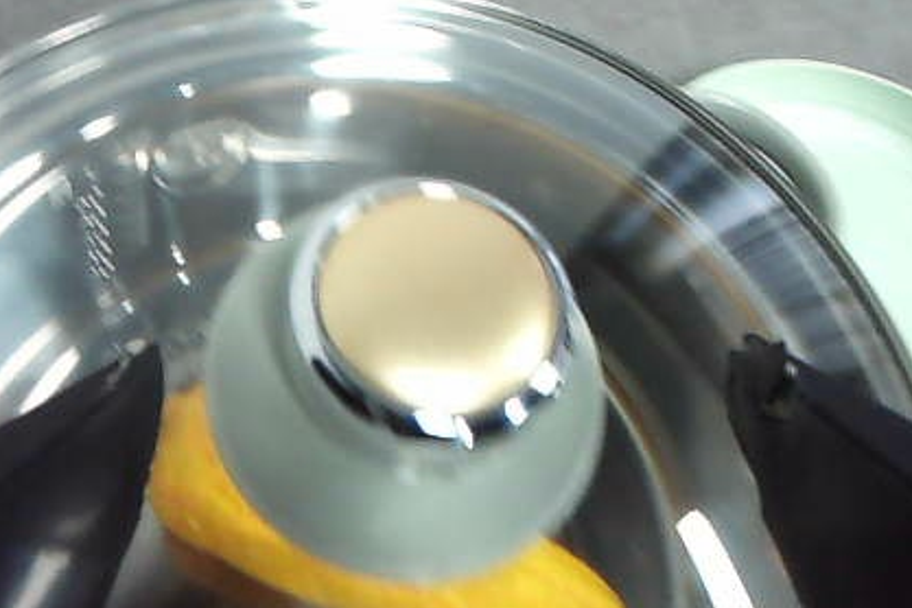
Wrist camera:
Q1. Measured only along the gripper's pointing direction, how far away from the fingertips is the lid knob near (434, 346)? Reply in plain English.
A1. That'd be 0.7 inches.

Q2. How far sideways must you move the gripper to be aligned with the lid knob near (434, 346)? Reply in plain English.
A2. From here, 0.1 inches left.

